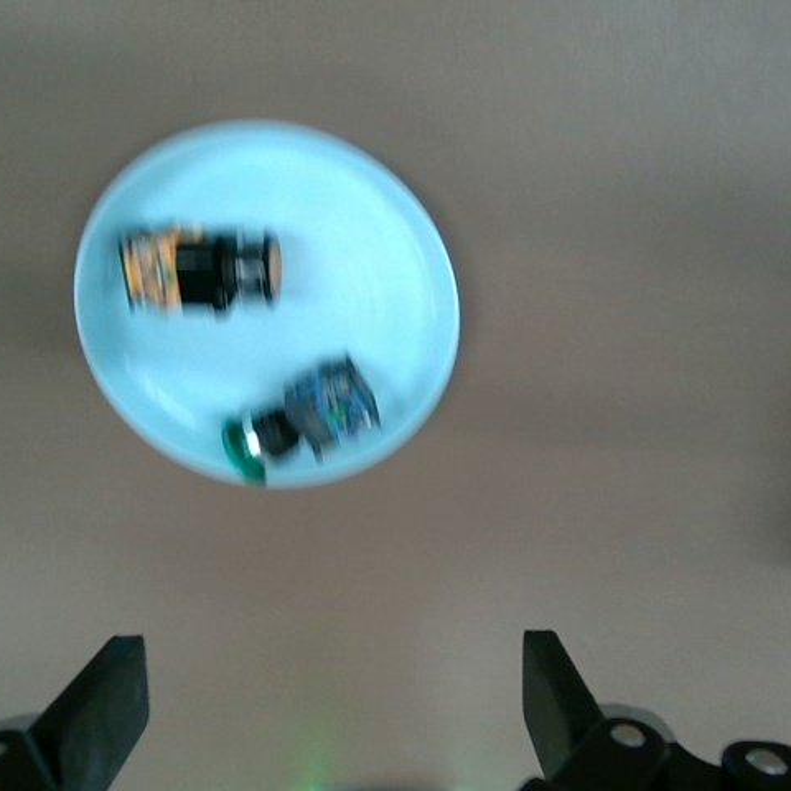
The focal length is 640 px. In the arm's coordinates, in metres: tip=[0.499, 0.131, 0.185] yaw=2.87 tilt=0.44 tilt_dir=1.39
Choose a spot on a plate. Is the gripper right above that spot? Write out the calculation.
Plate: pixel (368, 295)
Where the gripper would land: (340, 331)
Error right in the picture ≈ 0.016 m
Error up in the picture ≈ 0.019 m
Picture right, in the arm's axes = (cos(yaw), sin(yaw)) = (cos(2.87), sin(2.87)) = (-0.963, 0.268)
Picture up, in the arm's axes = (-sin(yaw), cos(yaw)) = (-0.268, -0.963)
Move = error right × picture right + error up × picture up = 0.016 × (-0.963, 0.268) + 0.019 × (-0.268, -0.963) = (-0.021, -0.014) m
Goal = tip + move = (0.499, 0.131) + (-0.021, -0.014) = (0.478, 0.117) m
Length of the move = √((-0.021)² + (-0.014)²) = 0.025 m
Lined up (within 0.02 m)? 0.025 ≥ 0.02, so no
